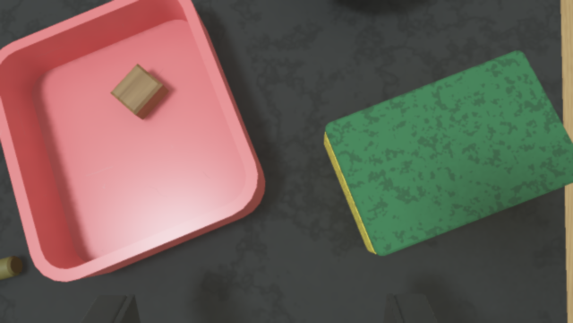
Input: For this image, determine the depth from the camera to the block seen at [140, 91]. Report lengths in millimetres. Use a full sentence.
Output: Along the camera's viewing axis, the block seen at [140, 91] is 196 millimetres out.
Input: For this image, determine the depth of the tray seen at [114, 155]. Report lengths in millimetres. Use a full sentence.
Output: Along the camera's viewing axis, the tray seen at [114, 155] is 204 millimetres out.
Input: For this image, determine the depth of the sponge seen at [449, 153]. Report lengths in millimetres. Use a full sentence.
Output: Along the camera's viewing axis, the sponge seen at [449, 153] is 165 millimetres out.
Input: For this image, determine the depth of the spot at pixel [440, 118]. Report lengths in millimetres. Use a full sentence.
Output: Along the camera's viewing axis, the spot at pixel [440, 118] is 168 millimetres out.
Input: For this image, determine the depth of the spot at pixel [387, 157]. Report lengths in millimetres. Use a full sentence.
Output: Along the camera's viewing axis, the spot at pixel [387, 157] is 167 millimetres out.
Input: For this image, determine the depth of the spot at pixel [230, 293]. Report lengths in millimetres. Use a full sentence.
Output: Along the camera's viewing axis, the spot at pixel [230, 293] is 190 millimetres out.
